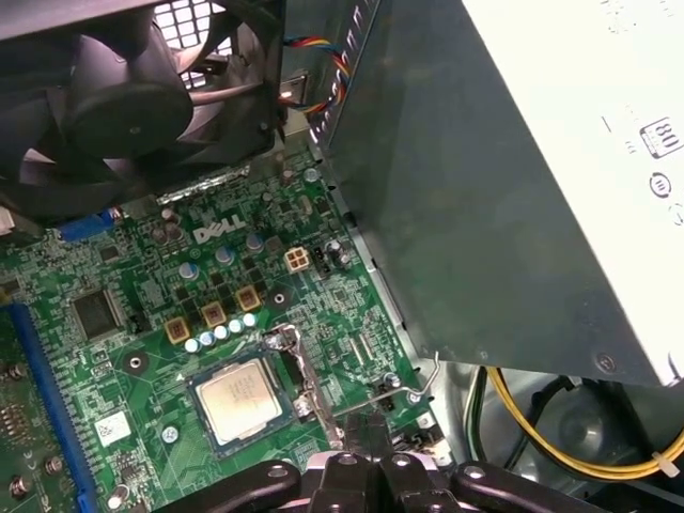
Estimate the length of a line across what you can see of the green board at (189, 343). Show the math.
Physical size: about 15.8 cm
Endpoints: (64, 397), (364, 269)
Size in the image = sqrt((364 - 64)^2 + (397 - 269)^2) = 326 px
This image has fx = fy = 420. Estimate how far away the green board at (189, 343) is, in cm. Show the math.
Distance = focal length * physical size / size in the image = 420 * 15.8 / 326 = 20.4 cm
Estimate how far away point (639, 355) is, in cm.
9.6
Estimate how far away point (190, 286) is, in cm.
21.4
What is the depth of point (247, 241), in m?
0.22
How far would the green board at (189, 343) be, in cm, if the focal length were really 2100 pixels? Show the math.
Distance = focal length * physical size / size in the image = 2100 * 15.8 / 326 = 101.8 cm
